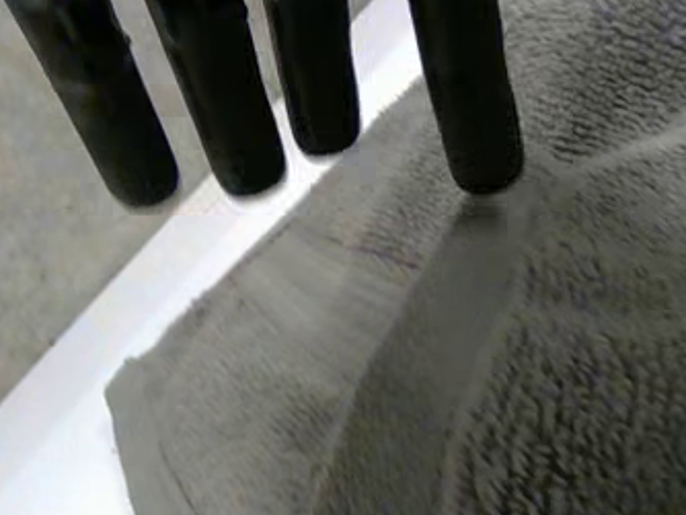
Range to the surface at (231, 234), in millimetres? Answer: Approximately 464 millimetres.
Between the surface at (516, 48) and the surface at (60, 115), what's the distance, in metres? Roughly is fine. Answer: Approximately 0.41 metres.
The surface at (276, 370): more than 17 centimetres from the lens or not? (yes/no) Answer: Yes.
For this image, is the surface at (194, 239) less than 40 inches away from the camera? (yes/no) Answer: Yes.
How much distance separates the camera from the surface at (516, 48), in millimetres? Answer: Approximately 196 millimetres.
